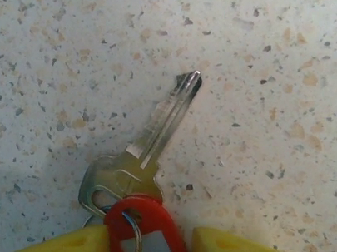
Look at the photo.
Q1. How far away from the viewer does the key at <151, 138> sit?
A1. 95mm

Q2. Operator question: how far should I jog the arm left/right and up/down to center on the key at <151, 138>?
A2. 0mm right / 26mm up

